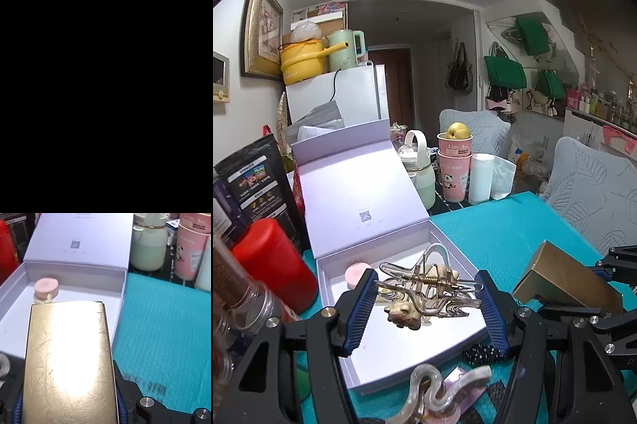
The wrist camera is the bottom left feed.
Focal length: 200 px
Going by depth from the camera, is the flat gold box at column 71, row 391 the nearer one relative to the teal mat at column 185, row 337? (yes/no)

yes

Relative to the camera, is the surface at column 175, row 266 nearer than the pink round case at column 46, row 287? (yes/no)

no

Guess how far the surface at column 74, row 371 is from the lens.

8.9 centimeters

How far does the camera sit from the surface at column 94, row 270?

36.7 centimeters

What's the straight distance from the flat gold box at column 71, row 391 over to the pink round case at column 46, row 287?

31.4 centimeters

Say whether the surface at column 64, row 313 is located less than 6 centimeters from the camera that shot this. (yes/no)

no

